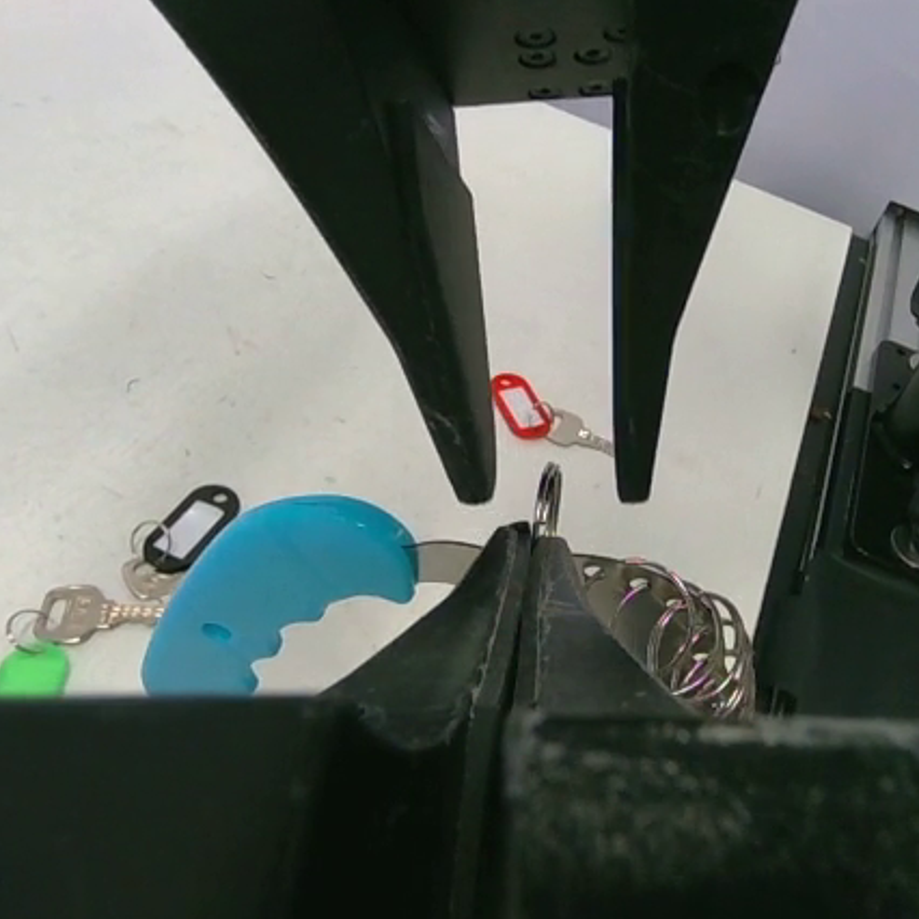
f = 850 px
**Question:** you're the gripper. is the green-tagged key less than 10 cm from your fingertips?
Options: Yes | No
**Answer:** No

